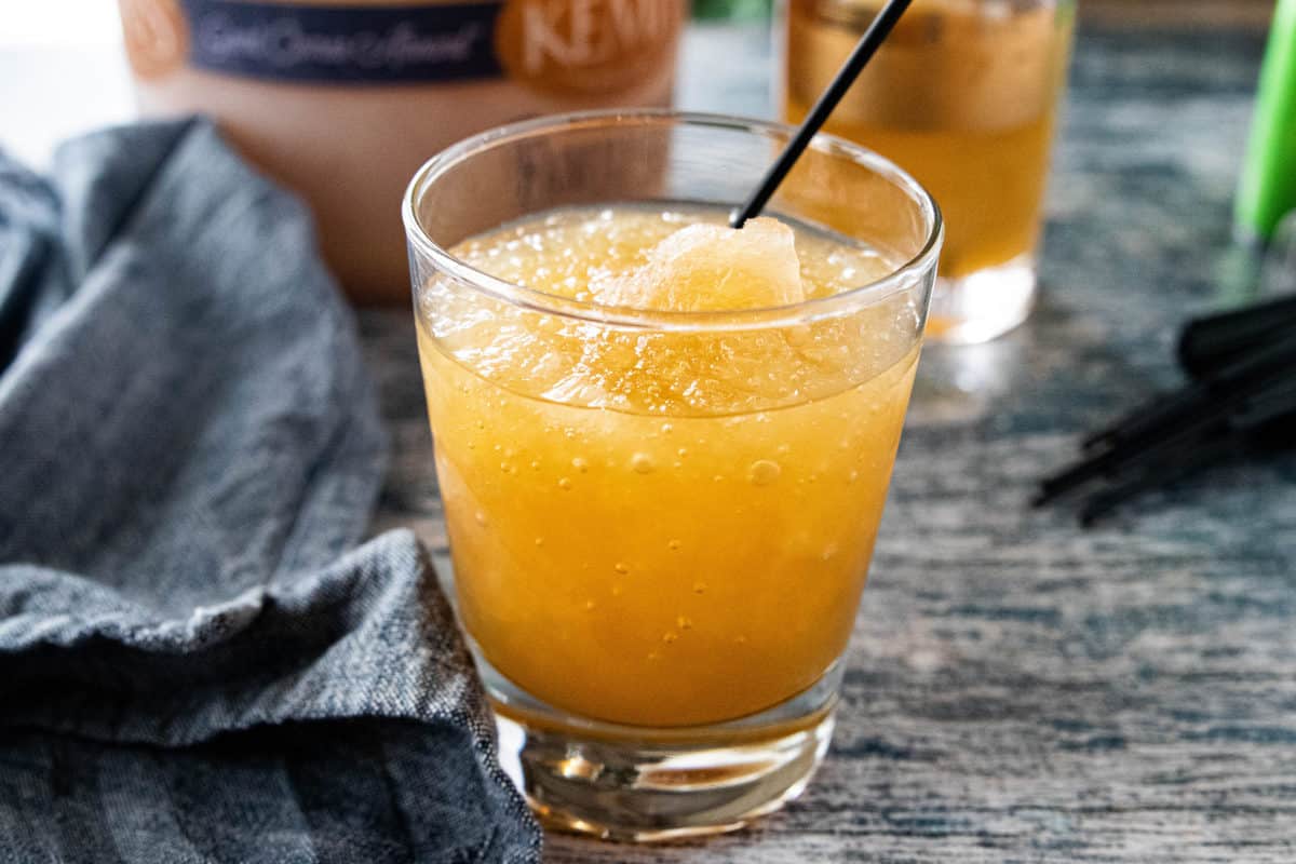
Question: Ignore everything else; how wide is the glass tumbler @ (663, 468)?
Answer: 7.1 centimeters

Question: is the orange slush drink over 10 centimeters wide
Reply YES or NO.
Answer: NO

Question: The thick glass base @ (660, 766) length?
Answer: 5.2 centimeters

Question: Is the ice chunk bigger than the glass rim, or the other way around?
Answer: the glass rim

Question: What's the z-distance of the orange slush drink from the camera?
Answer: 31.5 centimeters

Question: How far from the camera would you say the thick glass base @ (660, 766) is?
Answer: 34.5 centimeters

